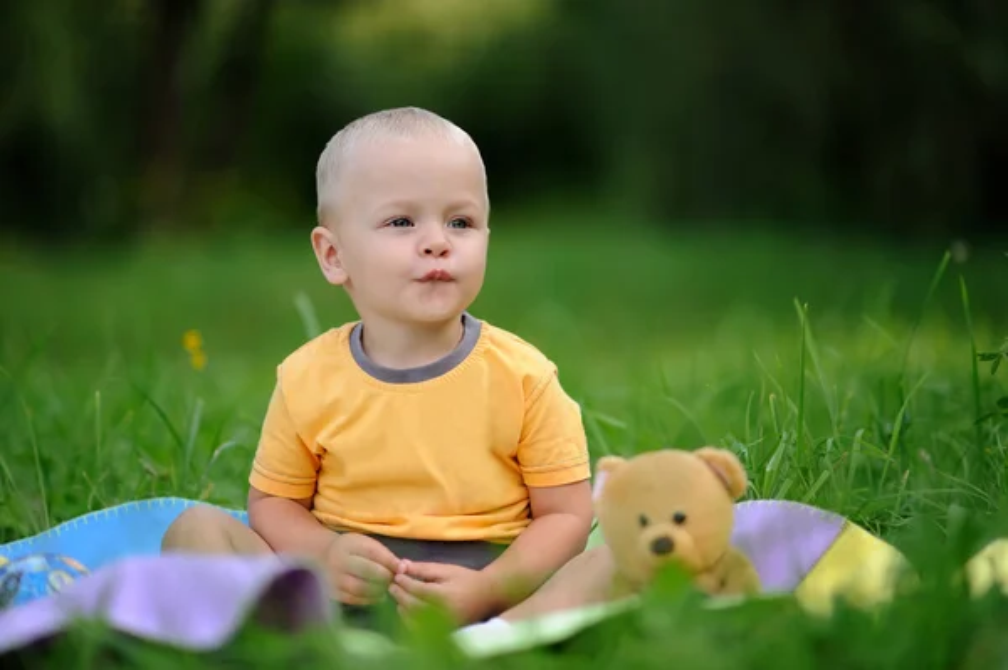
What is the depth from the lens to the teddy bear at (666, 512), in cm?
272.3
